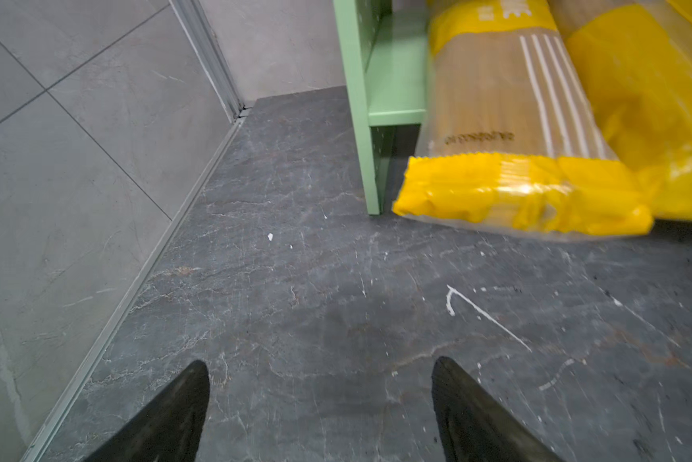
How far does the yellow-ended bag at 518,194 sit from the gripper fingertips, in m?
0.099 metres
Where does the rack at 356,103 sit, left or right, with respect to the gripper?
Right
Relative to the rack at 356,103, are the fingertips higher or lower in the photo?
Lower
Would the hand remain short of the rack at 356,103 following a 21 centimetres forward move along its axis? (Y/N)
N
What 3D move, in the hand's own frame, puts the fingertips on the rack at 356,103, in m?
0.027 metres right, then 0.076 metres up, then 0.155 metres forward
